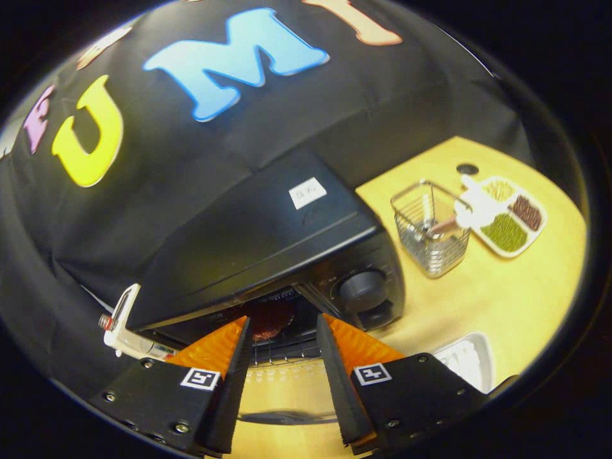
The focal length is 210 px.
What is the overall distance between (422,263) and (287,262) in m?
0.21

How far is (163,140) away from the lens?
287 mm

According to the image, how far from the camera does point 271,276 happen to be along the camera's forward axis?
0.12m

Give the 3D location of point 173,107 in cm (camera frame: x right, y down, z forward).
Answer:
(-23.6, -26.8, 25.5)

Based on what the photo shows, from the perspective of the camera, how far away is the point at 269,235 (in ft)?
0.51

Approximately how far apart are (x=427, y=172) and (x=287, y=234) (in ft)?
1.29

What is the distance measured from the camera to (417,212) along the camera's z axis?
0.919ft

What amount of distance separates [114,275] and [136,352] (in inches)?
13.36

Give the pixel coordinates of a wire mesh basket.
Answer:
(433,237)

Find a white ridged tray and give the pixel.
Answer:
(468, 360)

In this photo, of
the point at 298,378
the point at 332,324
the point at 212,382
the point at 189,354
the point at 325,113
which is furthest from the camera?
the point at 325,113

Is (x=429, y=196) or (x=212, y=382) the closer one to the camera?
(x=212, y=382)

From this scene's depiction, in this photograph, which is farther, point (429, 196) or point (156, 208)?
point (156, 208)

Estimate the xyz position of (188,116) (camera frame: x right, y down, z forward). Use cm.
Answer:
(-20.9, -24.3, 27.7)

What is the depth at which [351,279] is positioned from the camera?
12.8 centimetres

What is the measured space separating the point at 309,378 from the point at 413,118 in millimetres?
576

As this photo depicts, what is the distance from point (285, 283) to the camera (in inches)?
4.71

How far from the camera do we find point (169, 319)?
5.39 inches

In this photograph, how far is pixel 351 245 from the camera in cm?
11.2
